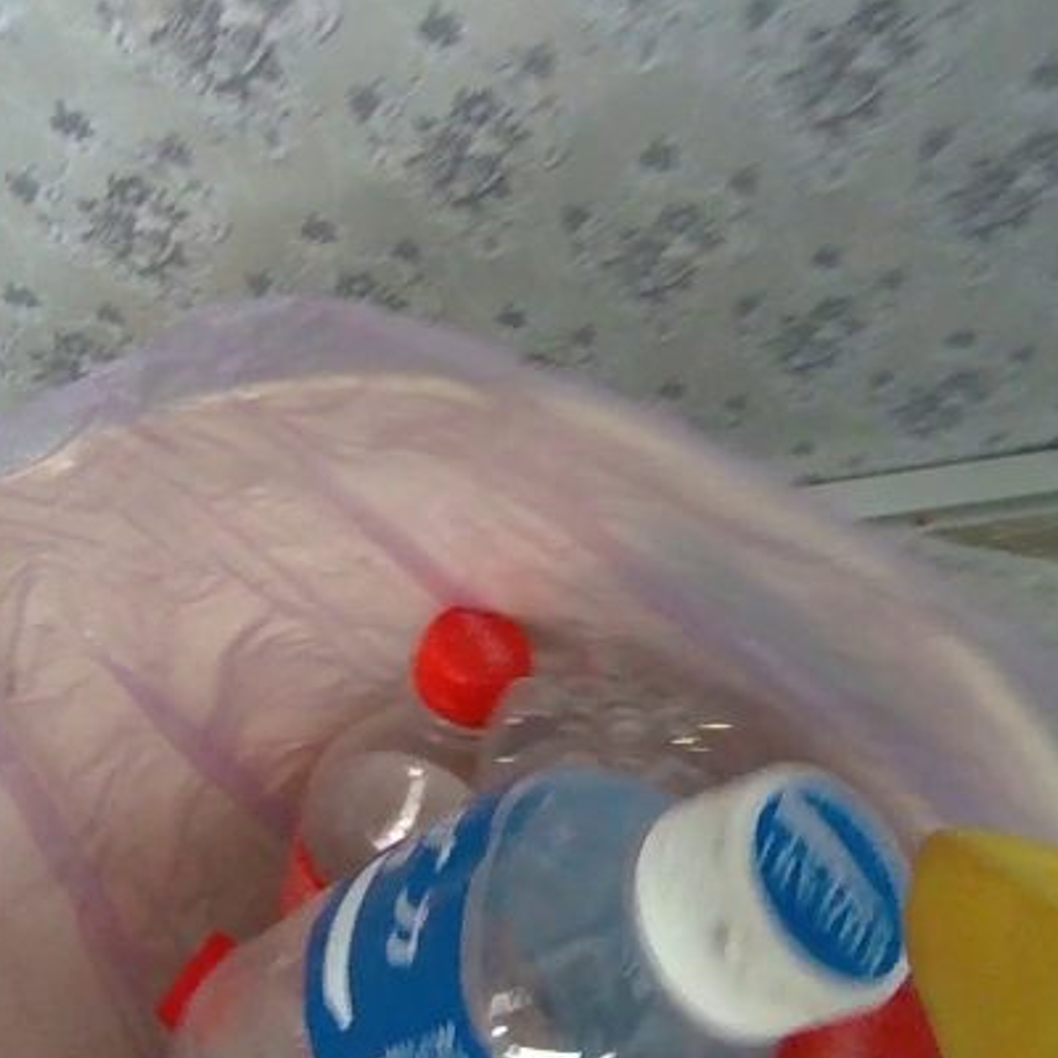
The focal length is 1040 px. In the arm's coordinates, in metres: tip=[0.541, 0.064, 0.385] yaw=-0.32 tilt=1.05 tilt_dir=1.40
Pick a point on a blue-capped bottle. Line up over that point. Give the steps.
Blue-capped bottle: pixel (593, 953)
Where the gripper would land: (526, 996)
Error right in the picture ≈ 0.010 m
Error up in the picture ≈ 0.004 m
Picture right, in the arm's axes = (cos(yaw), sin(yaw)) = (cos(-0.32), sin(-0.32)) = (0.949, -0.315)
Picture up, in the arm's axes = (-sin(yaw), cos(yaw)) = (0.315, 0.949)
Move = error right · picture right + error up · picture up = 0.010 · (0.949, -0.315) + 0.004 · (0.315, 0.949) = (0.011, 0.001) m
Goal = tip + move = (0.541, 0.064) + (0.011, 0.001) = (0.552, 0.065) m
Length of the move = √(0.011² + 0.001²) = 0.011 m
Already lined up (within 0.02 m)? 0.011 < 0.02, so yes
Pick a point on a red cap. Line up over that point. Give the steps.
Red cap: pixel (472, 654)
Where the gripper would land: (526, 996)
Error right in the picture ≈ -0.017 m
Error up in the picture ≈ 0.087 m
Picture right, in the arm's axes = (cos(yaw), sin(yaw)) = (cos(-0.32), sin(-0.32)) = (0.949, -0.315)
Picture up, in the arm's axes = (-sin(yaw), cos(yaw)) = (0.315, 0.949)
Move = error right · picture right + error up · picture up = -0.017 · (0.949, -0.315) + 0.087 · (0.315, 0.949) = (0.011, 0.088) m
Goal = tip + move = (0.541, 0.064) + (0.011, 0.088) = (0.552, 0.152) m
Length of the move = √(0.011² + 0.088²) = 0.089 m
Already lined up (within 0.02 m)? 0.089 ≥ 0.02, so no
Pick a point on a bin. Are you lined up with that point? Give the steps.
Bin: pixel (59, 670)
Where the gripper would land: (526, 996)
Error right in the picture ≈ -0.118 m
Error up in the picture ≈ 0.085 m
Picture right, in the arm's axes = (cos(yaw), sin(yaw)) = (cos(-0.32), sin(-0.32)) = (0.949, -0.315)
Picture up, in the arm's axes = (-sin(yaw), cos(yaw)) = (0.315, 0.949)
Move = error right · picture right + error up · picture up = -0.118 · (0.949, -0.315) + 0.085 · (0.315, 0.949) = (-0.085, 0.118) m
Goal = tip + move = (0.541, 0.064) + (-0.085, 0.118) = (0.456, 0.182) m
Length of the move = √((-0.085)² + 0.118²) = 0.145 m
Lined up (within 0.02 m)? 0.145 ≥ 0.02, so no
